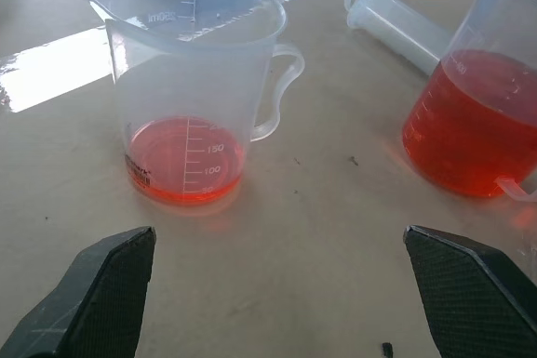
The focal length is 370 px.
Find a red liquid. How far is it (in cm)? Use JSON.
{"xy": [468, 152], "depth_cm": 21.1}
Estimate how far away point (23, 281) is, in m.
0.149
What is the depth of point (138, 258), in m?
0.087
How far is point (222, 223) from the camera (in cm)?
18.4
